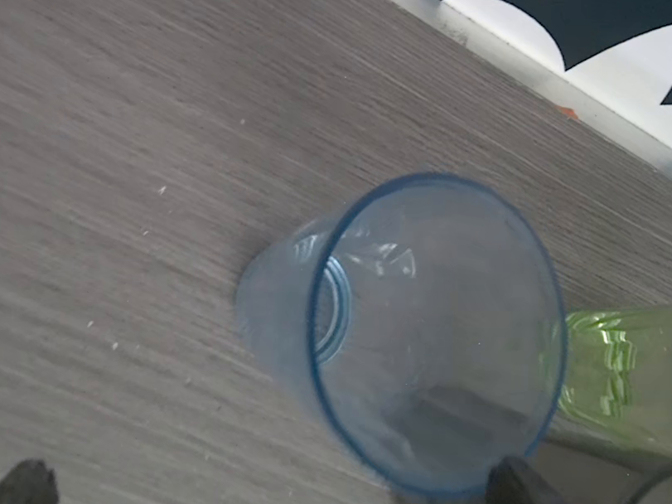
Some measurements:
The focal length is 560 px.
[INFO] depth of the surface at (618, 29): 13.8 inches
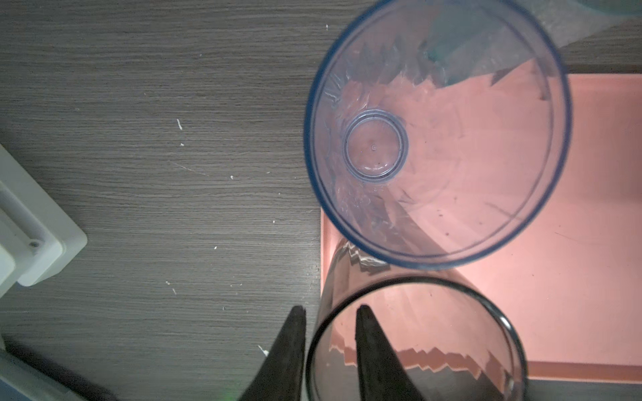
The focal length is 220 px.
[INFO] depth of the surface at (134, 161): 8.8 inches
